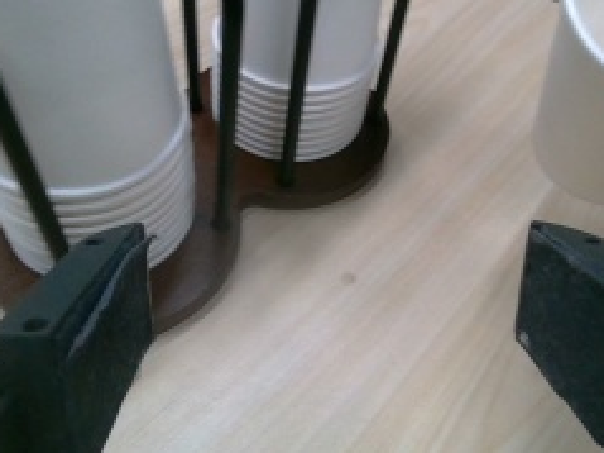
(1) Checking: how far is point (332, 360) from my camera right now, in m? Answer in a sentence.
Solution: In camera coordinates, point (332, 360) has a depth of 0.212 meters.
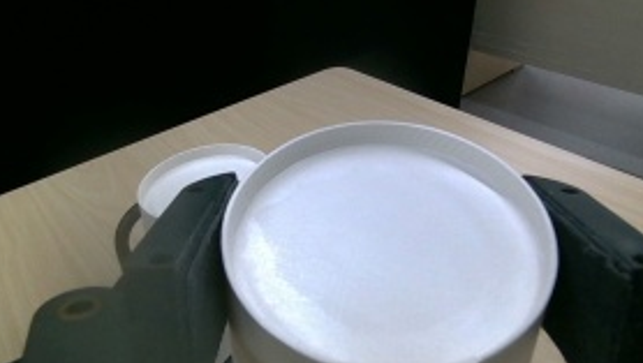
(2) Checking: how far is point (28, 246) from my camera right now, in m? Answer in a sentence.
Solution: In camera coordinates, point (28, 246) has a depth of 0.421 meters.
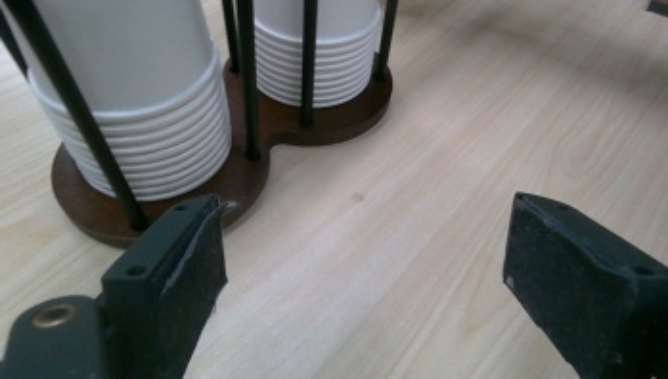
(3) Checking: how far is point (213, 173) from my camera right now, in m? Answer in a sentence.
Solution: In camera coordinates, point (213, 173) has a depth of 0.204 meters.
